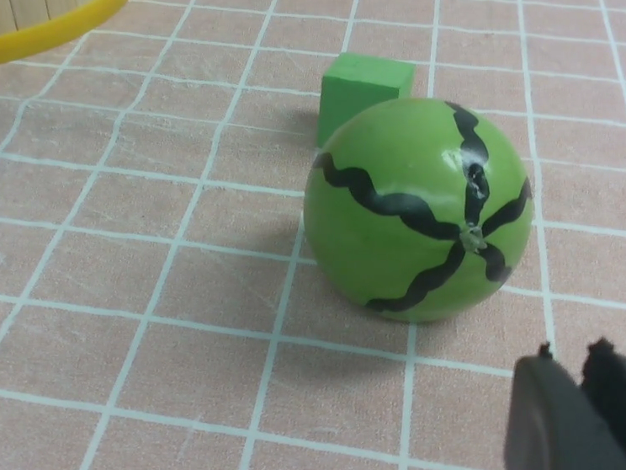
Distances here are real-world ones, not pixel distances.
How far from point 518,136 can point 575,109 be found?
0.037 meters

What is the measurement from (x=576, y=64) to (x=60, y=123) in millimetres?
267

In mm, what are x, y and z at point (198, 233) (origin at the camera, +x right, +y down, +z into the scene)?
(-47, 0, 312)

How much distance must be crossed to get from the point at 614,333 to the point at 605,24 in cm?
23.0

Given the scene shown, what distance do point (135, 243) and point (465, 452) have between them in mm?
150

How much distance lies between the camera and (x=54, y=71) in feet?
1.309

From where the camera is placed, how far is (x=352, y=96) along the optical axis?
1.079 ft

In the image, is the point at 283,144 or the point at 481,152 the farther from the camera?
the point at 283,144

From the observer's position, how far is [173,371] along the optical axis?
0.861 ft

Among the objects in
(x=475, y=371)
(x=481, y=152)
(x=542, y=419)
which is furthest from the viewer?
(x=475, y=371)

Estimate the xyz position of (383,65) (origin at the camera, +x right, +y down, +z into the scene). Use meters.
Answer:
(0.031, -0.075, 0.340)

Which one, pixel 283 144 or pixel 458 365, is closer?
pixel 458 365

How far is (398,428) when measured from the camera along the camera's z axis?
249 mm

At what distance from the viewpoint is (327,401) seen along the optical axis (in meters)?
0.256

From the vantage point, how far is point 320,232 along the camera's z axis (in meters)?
0.253

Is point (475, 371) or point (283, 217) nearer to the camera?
point (475, 371)

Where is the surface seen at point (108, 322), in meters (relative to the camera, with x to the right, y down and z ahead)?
(-0.075, 0.032, 0.278)

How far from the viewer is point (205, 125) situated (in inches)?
14.43

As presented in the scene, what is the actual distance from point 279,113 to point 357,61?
5.1 centimetres

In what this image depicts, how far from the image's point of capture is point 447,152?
0.770 ft

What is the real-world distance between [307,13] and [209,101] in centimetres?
10.3

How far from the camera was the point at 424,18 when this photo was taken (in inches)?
17.58

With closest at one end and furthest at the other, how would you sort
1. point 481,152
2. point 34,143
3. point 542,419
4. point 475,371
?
1. point 542,419
2. point 481,152
3. point 475,371
4. point 34,143
